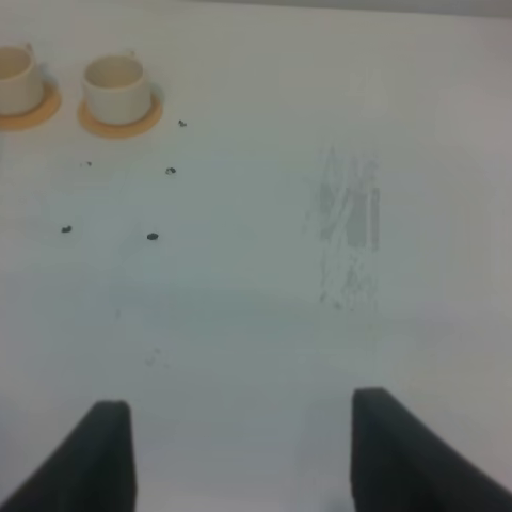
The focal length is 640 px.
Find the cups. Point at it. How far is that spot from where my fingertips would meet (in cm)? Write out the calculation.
Where the fingertips would meet: pixel (234, 425), depth: about 12.0 cm
Cups: pixel (6, 78), depth: about 56.5 cm
Forward = object depth - fingertip depth = 56.5 - 12.0 = 44.5 cm
Right of the fingertips: about -18.1 cm
Down from the fingertips: about -19.0 cm
Distance = sqrt(forward^2 + right^2 + down^2) = sqrt(44.5^2 + (-18.1)^2 + (-19.0)^2) = 51.7 cm
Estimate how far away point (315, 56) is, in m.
0.623
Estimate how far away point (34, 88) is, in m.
0.553
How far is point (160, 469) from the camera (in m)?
0.359
